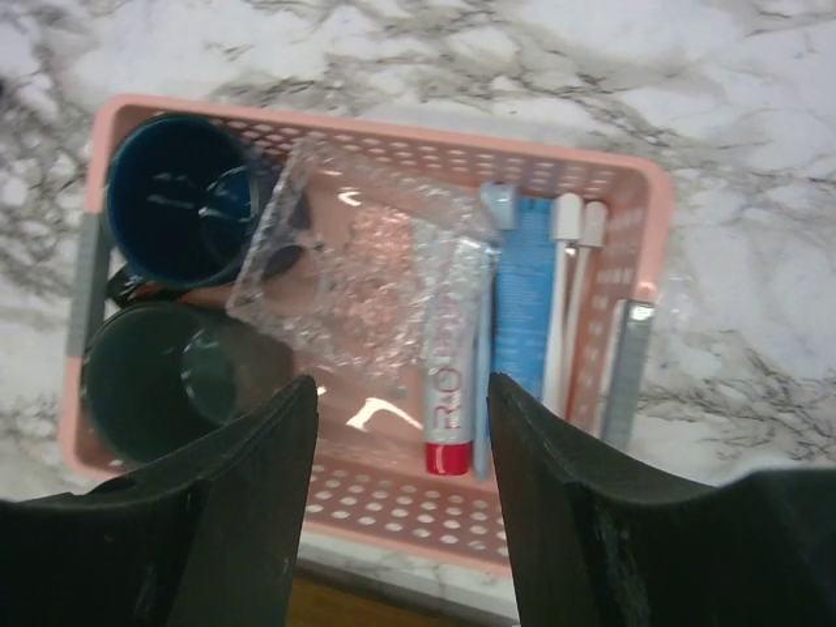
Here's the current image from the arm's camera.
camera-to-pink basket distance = 12 inches
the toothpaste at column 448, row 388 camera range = 12 inches
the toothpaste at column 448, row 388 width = 1 inch
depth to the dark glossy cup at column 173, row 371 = 13 inches
